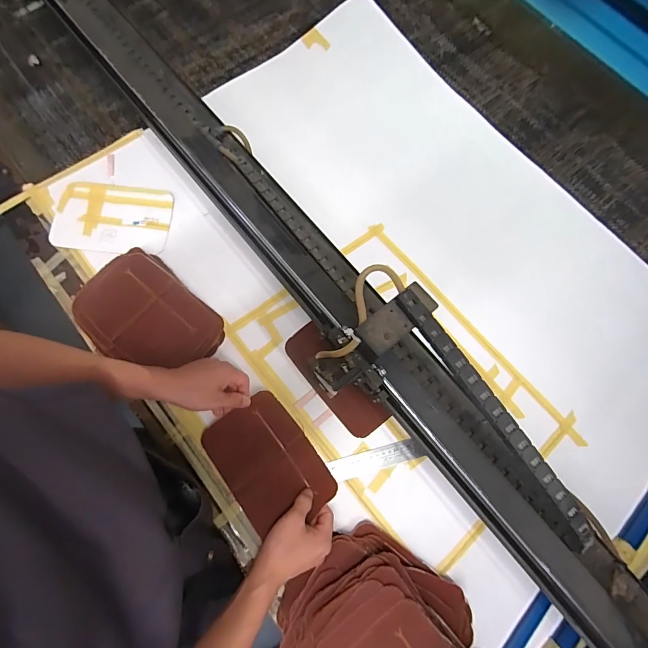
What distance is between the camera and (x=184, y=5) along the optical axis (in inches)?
32.41

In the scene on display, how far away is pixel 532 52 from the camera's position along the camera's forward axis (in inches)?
31.37

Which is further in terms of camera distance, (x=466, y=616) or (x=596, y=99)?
(x=596, y=99)

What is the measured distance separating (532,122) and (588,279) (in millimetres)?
345

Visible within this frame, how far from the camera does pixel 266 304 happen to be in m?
0.634

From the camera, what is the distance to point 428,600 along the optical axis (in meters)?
0.486

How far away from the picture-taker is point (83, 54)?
2.397 feet

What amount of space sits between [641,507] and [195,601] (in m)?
0.624

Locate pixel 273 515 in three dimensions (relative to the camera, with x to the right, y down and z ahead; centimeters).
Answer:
(-7.2, 27.2, 53.2)

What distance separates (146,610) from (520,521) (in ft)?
1.240

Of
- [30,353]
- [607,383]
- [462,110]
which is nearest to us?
[30,353]

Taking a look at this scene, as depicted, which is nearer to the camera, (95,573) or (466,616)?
(95,573)

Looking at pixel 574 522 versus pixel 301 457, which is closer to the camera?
pixel 574 522

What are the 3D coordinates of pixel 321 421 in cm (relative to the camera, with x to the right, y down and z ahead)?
(-0.4, 15.1, 58.3)

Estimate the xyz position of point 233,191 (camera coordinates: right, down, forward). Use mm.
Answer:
(-126, -185, 520)

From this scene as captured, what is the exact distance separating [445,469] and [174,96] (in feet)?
2.182

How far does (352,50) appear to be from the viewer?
760 mm

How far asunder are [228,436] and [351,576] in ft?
0.828

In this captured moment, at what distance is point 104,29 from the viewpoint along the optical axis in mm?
604

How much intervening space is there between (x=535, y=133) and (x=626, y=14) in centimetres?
39.5

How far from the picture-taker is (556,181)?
0.718m

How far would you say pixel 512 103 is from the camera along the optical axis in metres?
0.765

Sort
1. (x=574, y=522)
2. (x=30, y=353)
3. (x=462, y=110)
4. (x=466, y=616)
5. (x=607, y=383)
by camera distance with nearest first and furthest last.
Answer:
(x=574, y=522)
(x=30, y=353)
(x=466, y=616)
(x=607, y=383)
(x=462, y=110)
